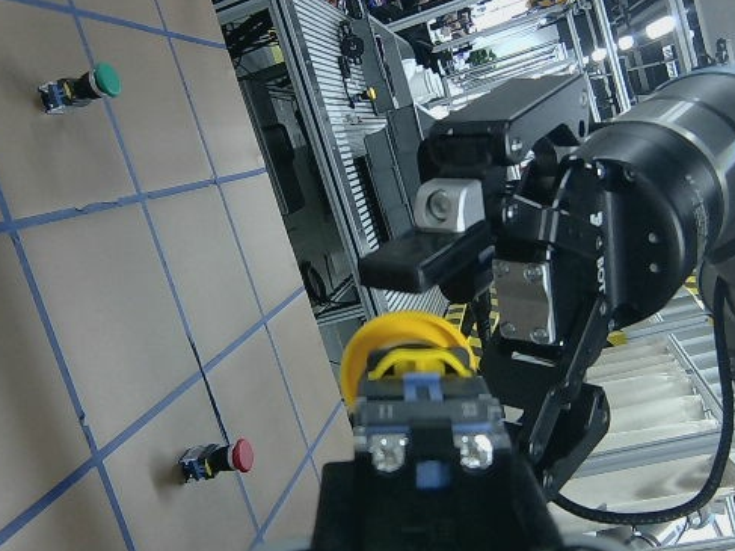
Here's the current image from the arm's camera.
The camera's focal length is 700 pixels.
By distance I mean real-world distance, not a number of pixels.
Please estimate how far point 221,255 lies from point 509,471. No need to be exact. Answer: ~38 in
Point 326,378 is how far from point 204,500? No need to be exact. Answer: ~21 in
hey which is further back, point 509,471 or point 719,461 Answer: Point 719,461
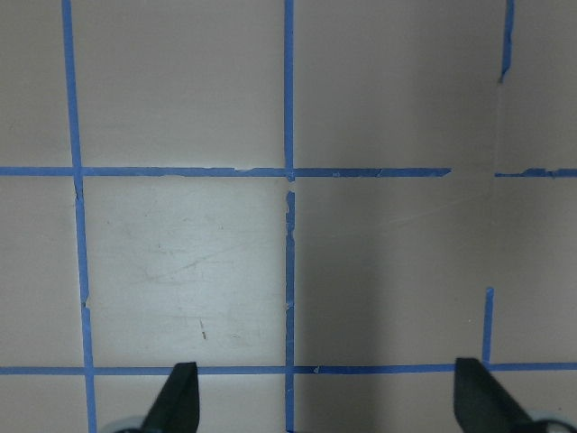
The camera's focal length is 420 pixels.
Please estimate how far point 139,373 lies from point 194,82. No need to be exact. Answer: ~14 in
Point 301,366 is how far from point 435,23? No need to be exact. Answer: ~17 in
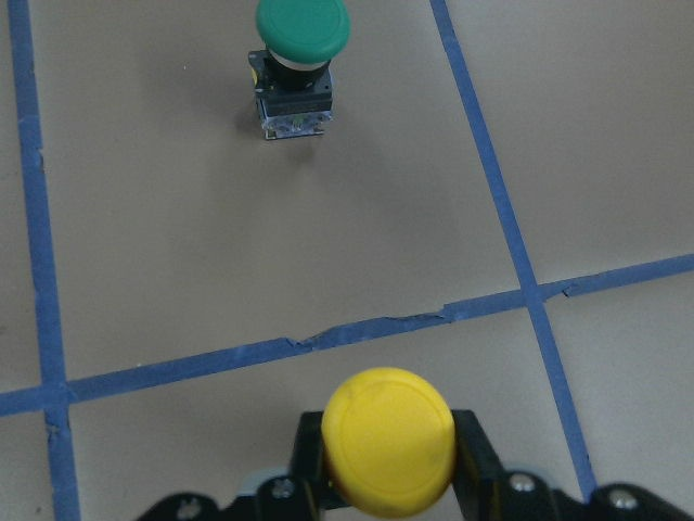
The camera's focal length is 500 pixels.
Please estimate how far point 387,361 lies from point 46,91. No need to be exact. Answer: ~9 in
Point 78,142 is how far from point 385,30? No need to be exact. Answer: ~7 in
